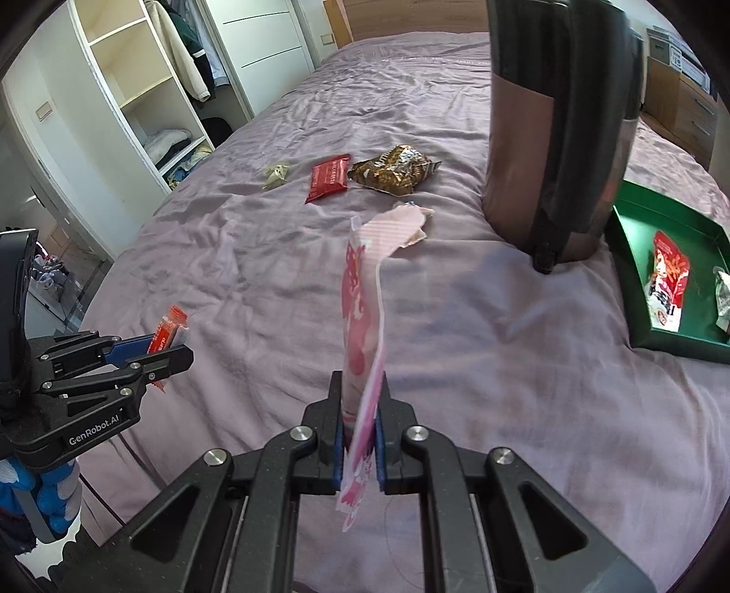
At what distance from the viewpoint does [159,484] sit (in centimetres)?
17.3

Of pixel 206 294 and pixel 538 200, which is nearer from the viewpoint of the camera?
pixel 538 200

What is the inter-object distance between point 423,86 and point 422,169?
18.20 inches

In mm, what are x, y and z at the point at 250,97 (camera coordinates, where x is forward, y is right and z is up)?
(1071, -541, 1065)

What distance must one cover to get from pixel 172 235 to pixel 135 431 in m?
0.346

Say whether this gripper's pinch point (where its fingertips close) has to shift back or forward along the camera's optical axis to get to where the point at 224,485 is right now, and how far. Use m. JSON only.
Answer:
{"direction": "back", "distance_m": 0.077}

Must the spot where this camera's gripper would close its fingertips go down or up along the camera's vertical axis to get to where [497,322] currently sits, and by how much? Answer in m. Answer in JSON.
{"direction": "up", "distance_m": 0.023}

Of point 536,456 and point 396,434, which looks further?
point 536,456

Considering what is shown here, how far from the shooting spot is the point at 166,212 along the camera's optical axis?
0.486 m

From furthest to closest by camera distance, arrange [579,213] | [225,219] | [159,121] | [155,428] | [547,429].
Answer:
1. [159,121]
2. [225,219]
3. [155,428]
4. [547,429]
5. [579,213]

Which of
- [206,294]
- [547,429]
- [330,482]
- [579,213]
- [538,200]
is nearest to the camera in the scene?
[330,482]

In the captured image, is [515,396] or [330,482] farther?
[515,396]

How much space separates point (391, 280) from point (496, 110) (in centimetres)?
18.2

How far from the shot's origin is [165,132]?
2.953 feet

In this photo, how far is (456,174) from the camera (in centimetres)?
29.9

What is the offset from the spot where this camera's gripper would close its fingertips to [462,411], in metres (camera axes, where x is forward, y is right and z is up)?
(0.036, 0.068, -0.033)

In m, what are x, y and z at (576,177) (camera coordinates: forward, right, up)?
(0.103, 0.117, 0.068)

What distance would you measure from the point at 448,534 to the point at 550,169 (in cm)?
22.3

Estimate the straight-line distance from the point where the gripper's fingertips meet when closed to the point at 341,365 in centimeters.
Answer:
7.9

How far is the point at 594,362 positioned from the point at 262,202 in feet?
1.363

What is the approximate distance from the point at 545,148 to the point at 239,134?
81.8 cm

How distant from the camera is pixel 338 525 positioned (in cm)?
14.0

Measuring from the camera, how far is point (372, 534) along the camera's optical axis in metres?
0.133

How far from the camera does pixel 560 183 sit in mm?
117

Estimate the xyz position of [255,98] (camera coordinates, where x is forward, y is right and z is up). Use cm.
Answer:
(109.9, -52.6, 107.8)

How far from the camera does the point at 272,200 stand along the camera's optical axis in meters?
0.354

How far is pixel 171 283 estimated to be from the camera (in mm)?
328
